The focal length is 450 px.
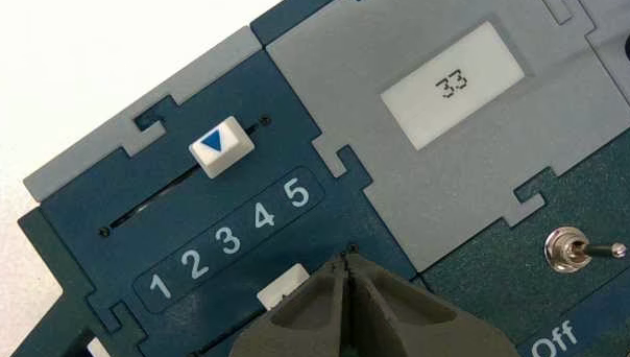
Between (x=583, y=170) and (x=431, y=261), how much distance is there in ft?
0.214

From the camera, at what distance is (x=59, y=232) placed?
0.161 m

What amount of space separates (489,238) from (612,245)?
0.125 ft

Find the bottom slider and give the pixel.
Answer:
(282, 286)

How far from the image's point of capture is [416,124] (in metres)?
0.165

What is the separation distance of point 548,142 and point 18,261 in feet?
0.887

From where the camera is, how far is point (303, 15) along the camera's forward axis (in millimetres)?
165

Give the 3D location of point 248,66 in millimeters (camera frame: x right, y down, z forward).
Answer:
(-24, -40, 164)

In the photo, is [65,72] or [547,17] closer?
[547,17]

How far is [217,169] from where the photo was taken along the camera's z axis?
155 mm

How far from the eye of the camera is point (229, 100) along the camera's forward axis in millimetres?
163

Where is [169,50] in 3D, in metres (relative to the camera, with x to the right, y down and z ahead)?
(-0.080, -0.070, 0.252)

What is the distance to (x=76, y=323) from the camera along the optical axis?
0.160 metres

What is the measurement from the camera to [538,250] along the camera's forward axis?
0.163m

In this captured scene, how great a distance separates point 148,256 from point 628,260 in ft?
0.575

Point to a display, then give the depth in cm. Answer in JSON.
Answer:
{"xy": [451, 85], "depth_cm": 16.6}

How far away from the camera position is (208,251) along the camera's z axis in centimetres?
16.1

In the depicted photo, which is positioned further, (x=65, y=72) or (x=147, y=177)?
(x=65, y=72)

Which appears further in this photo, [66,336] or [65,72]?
[65,72]
